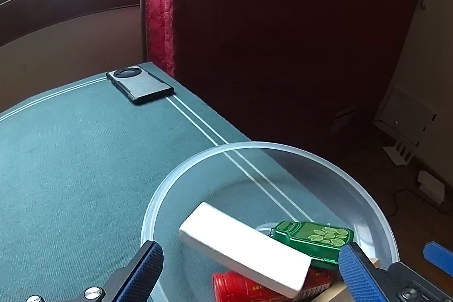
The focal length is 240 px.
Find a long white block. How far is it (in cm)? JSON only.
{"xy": [247, 252], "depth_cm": 14.9}
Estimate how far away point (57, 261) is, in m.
0.15
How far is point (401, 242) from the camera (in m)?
1.05
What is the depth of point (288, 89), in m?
0.68
